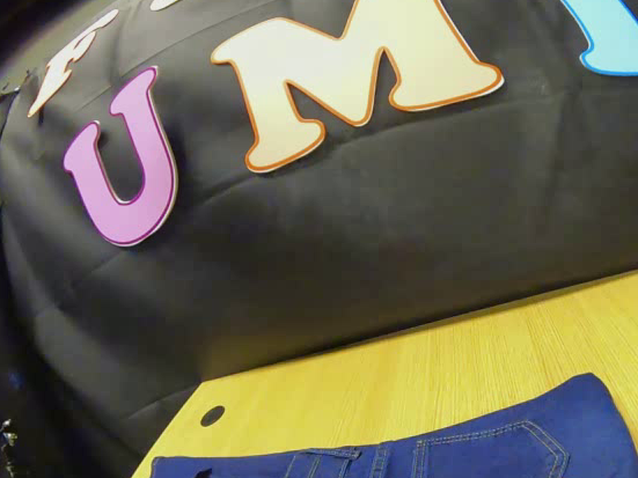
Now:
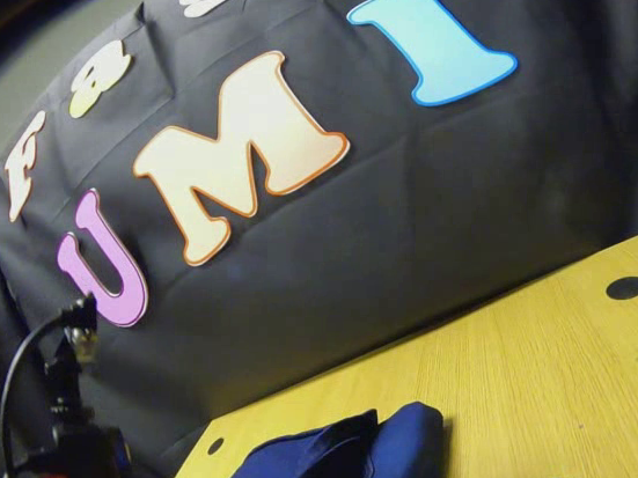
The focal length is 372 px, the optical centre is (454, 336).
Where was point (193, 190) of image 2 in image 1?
[288, 85]
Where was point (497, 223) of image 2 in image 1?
[627, 203]
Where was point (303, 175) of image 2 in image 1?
[441, 96]
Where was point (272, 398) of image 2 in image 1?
[301, 361]
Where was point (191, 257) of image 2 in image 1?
[256, 161]
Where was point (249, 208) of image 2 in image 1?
[359, 116]
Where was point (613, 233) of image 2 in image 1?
out of view
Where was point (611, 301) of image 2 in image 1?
out of view
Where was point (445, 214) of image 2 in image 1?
[584, 179]
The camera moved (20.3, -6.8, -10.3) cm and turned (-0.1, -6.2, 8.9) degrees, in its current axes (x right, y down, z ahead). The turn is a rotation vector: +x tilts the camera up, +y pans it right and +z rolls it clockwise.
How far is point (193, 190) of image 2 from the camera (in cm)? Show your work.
Same point in image 1: (288, 85)
Lens distortion: too large to triangulate
Estimated depth ≈ 47.7 cm
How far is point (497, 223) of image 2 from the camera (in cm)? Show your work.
Same point in image 1: (627, 203)
Lens distortion: too large to triangulate
Estimated depth ≈ 55.5 cm
